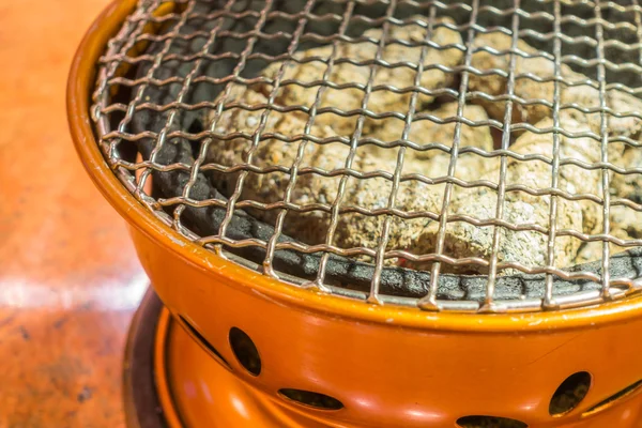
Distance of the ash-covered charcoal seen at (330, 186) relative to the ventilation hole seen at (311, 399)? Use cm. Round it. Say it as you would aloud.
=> eight centimetres
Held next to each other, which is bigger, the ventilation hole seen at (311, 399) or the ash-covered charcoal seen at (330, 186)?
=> the ash-covered charcoal
